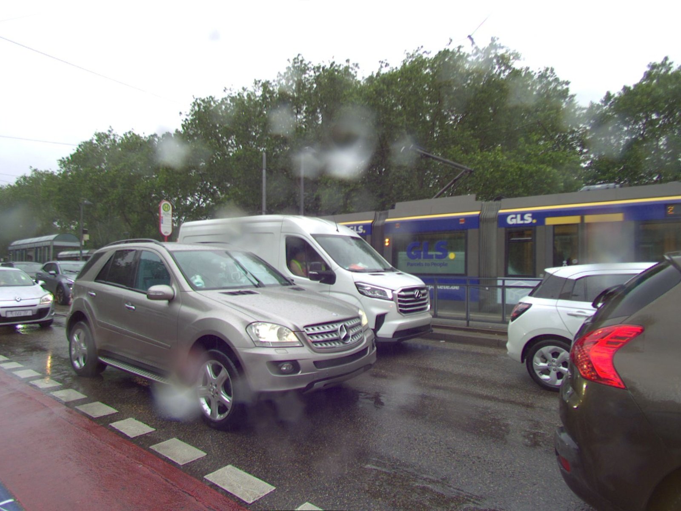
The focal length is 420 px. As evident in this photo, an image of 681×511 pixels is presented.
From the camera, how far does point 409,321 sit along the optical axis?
265 inches

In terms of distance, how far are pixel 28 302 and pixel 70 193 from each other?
187 feet

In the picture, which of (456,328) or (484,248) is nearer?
(456,328)

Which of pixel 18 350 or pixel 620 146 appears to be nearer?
pixel 18 350

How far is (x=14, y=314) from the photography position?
28.3 feet

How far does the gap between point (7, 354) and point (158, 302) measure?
269 inches

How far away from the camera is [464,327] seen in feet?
28.9

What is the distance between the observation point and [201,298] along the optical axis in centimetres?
398

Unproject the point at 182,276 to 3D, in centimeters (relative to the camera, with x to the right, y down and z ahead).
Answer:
(-165, 21, 430)

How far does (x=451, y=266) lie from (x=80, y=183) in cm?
5986

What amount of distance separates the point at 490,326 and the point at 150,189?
48.4 m

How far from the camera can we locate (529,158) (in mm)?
32104

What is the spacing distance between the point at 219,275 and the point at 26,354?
6.27m

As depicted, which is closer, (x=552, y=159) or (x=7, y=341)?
(x=7, y=341)

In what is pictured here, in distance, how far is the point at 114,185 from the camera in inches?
2043

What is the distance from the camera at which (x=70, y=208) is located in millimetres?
57064

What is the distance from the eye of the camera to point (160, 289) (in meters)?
4.17

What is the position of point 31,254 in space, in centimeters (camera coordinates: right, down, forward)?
(-1951, -8, 2537)

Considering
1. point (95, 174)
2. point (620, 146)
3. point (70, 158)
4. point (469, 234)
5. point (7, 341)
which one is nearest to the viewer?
point (7, 341)

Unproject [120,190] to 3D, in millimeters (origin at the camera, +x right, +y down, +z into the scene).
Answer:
(-26695, -7596, 49582)

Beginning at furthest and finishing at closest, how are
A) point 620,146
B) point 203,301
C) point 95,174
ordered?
point 95,174, point 620,146, point 203,301

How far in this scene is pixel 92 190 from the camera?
174 ft

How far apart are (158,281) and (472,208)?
31.8ft
